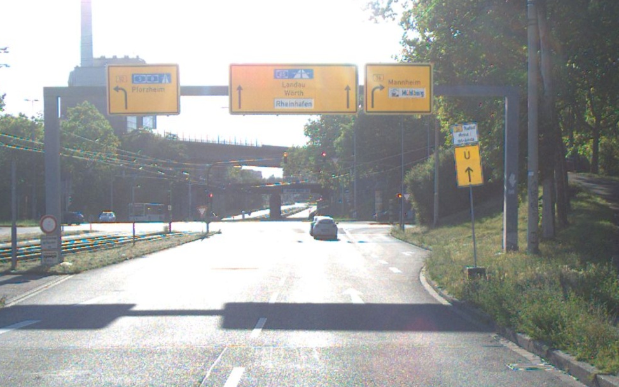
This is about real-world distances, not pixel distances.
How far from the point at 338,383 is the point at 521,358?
2.88 metres

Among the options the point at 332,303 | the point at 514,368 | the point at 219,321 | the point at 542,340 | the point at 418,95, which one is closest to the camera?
the point at 514,368

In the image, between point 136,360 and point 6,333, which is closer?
point 136,360

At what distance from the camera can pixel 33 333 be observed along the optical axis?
14.5 metres

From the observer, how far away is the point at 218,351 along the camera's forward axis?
12.4 m

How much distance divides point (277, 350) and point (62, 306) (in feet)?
27.0

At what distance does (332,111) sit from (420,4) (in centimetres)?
1422

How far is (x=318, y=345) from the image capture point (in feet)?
42.7

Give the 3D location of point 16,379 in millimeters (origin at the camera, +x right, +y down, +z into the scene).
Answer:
(-2843, 1721, 10092)

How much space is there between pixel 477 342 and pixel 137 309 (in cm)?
759

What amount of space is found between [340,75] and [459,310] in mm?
18809

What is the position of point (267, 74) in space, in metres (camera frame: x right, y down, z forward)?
(-1.46, -3.94, 35.92)

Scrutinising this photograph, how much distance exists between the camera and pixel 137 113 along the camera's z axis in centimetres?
3602

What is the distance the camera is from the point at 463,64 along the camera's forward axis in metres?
46.1

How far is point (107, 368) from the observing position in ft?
35.4

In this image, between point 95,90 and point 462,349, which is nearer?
point 462,349

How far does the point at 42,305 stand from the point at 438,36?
38.1 meters

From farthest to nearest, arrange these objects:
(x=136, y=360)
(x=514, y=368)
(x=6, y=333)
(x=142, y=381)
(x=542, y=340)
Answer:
(x=6, y=333)
(x=542, y=340)
(x=136, y=360)
(x=514, y=368)
(x=142, y=381)

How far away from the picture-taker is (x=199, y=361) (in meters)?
11.4

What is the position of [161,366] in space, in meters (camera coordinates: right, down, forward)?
(-1.56, 1.75, 10.92)

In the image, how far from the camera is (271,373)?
34.3ft

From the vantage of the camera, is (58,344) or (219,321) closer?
(58,344)

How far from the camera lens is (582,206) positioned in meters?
57.8
